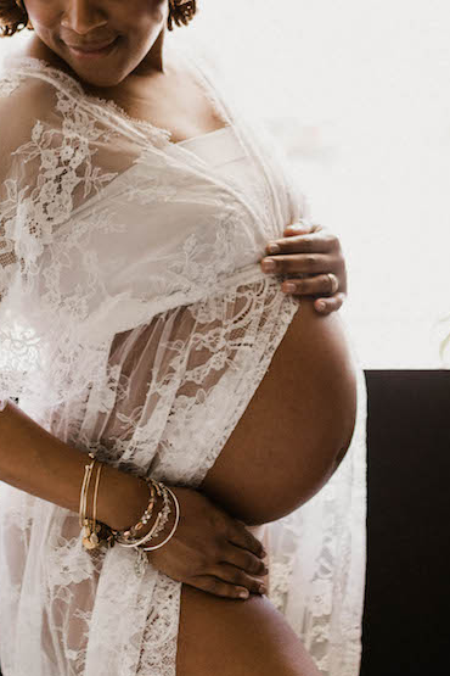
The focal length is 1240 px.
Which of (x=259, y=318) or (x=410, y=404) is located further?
(x=410, y=404)

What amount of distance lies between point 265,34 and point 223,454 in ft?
3.36

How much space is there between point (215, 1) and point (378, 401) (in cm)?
77

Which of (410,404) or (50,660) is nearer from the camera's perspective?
(50,660)

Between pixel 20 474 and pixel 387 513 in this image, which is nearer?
pixel 20 474

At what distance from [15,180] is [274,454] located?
0.43m

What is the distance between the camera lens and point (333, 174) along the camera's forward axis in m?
2.22

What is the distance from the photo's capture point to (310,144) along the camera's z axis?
222cm

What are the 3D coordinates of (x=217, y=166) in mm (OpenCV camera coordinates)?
(-9, -201, 1448)

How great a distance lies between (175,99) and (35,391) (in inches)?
15.6

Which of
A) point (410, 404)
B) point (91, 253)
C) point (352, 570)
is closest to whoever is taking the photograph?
point (91, 253)

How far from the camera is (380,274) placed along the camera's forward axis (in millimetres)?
2240

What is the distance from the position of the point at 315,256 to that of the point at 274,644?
0.43 metres

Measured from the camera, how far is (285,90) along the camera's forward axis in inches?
86.4

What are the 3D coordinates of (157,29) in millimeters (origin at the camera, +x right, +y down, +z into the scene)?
(-79, -360, 1435)

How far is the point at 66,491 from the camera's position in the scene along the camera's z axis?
133 cm

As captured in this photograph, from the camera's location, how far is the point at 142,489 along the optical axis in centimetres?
134

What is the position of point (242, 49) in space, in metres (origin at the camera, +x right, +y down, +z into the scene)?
(0.03, -0.51, 2.19)

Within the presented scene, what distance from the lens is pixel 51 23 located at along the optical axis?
1.35m

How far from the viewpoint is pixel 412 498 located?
2.02 m

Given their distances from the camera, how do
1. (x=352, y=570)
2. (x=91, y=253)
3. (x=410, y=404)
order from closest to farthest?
(x=91, y=253) → (x=352, y=570) → (x=410, y=404)

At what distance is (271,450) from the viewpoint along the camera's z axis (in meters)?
1.42

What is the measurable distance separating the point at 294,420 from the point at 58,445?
0.27 m
